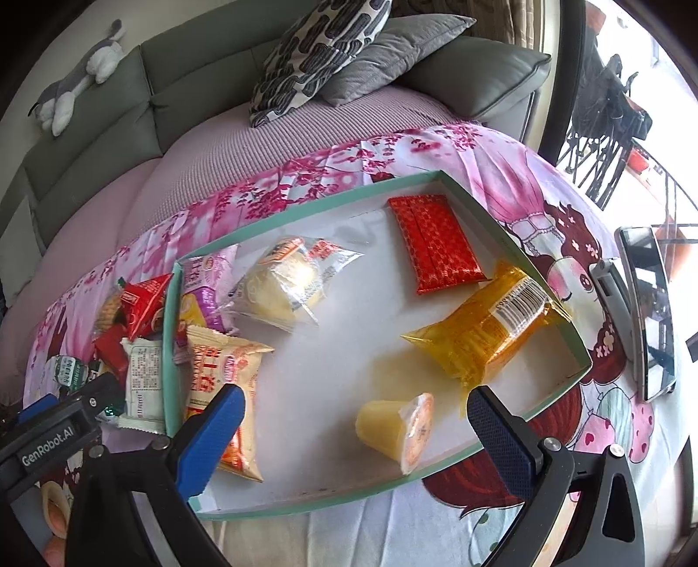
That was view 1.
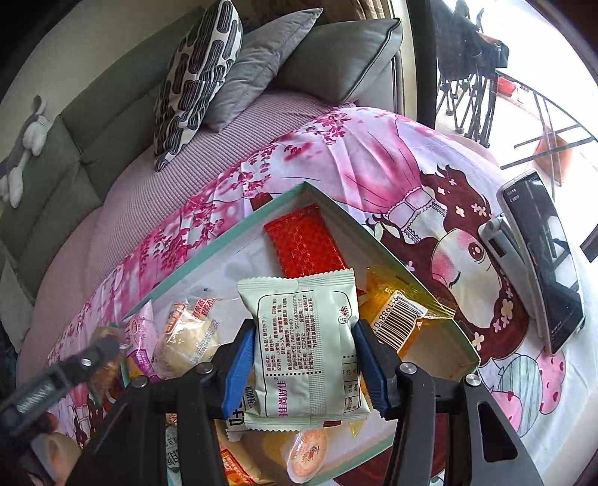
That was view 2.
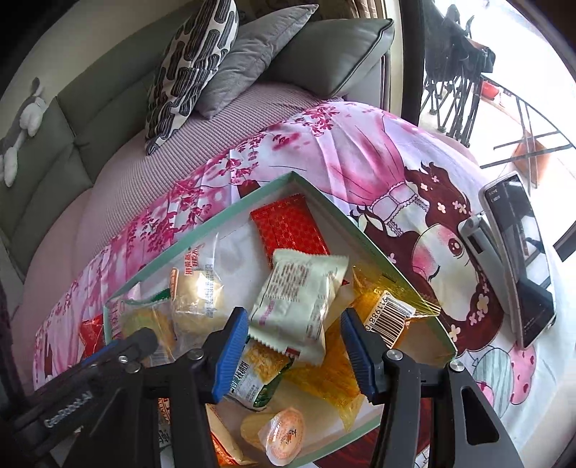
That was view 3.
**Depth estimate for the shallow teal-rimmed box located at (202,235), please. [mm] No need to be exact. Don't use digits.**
Two hundred twenty-five millimetres.

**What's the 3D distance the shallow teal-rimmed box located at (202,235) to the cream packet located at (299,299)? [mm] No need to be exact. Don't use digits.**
One hundred thirty-seven millimetres.

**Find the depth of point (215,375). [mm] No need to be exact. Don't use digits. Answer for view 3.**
Sixty-eight millimetres.

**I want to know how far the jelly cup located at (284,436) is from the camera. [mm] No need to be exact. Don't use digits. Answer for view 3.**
One hundred twelve millimetres.

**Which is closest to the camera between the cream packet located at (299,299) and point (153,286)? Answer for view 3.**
The cream packet located at (299,299).

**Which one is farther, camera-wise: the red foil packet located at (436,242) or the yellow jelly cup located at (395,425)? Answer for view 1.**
The red foil packet.

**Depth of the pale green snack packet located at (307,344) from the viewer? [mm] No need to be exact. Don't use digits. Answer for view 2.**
One hundred four millimetres.

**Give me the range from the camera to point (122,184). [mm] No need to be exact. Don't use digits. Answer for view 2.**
Five hundred fifteen millimetres.

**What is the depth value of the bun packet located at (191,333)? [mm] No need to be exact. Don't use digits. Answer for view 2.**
One hundred sixty-one millimetres.

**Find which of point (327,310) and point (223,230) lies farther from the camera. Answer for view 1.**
Point (223,230).

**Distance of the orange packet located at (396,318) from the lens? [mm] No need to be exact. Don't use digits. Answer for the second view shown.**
One hundred twenty-five millimetres.

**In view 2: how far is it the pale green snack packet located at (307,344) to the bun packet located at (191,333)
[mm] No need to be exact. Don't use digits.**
One hundred eight millimetres.

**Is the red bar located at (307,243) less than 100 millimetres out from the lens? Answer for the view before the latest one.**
No.

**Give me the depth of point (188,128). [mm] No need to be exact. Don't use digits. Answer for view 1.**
Six hundred eighteen millimetres.

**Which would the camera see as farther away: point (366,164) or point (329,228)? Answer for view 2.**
Point (366,164).

